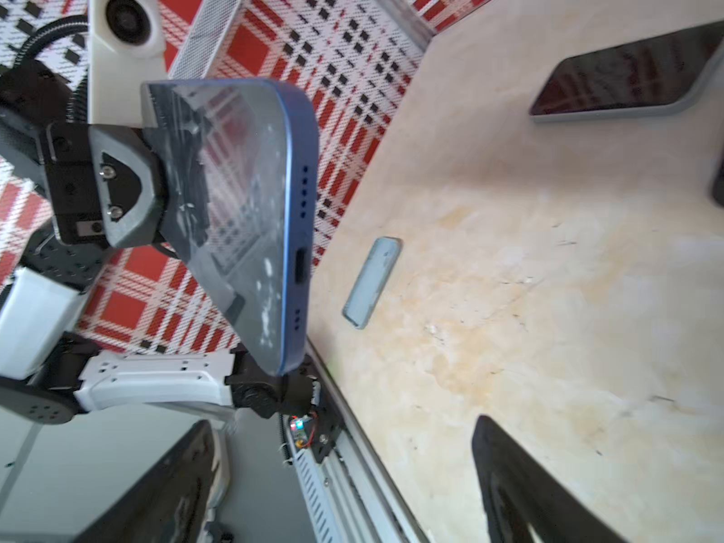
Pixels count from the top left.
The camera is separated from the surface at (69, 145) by 16 cm.
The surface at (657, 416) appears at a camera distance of 21 cm.
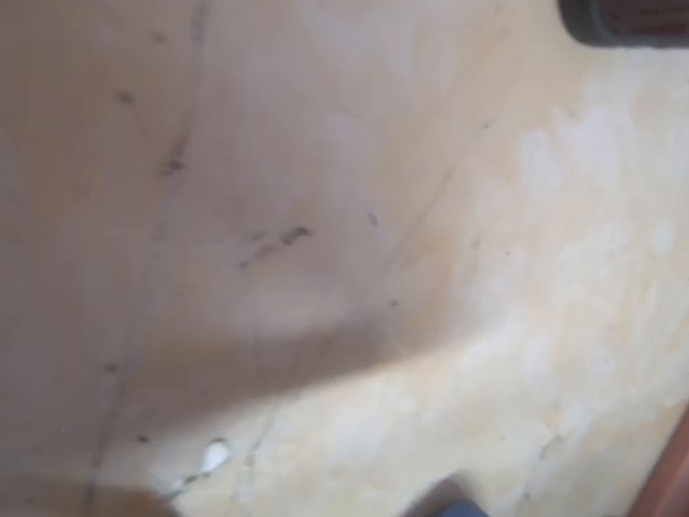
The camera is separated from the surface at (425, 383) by 12 cm.
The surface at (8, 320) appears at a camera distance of 8 cm.
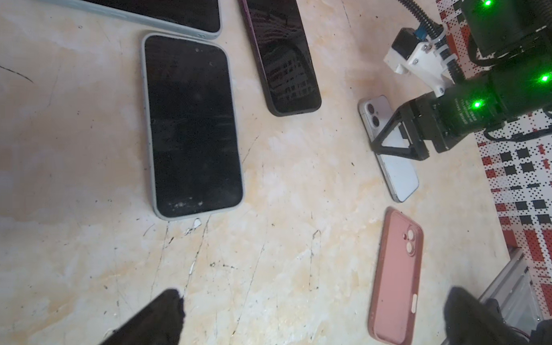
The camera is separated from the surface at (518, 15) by 20 cm.
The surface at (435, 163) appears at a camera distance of 44 cm.
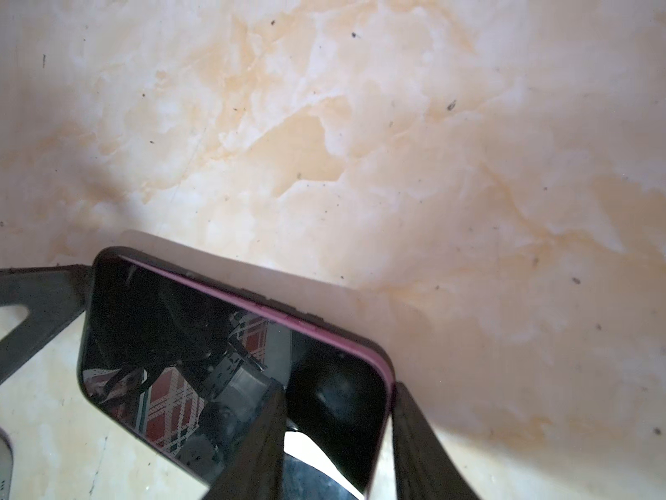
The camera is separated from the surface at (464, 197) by 9 cm.
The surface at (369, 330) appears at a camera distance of 10 cm.
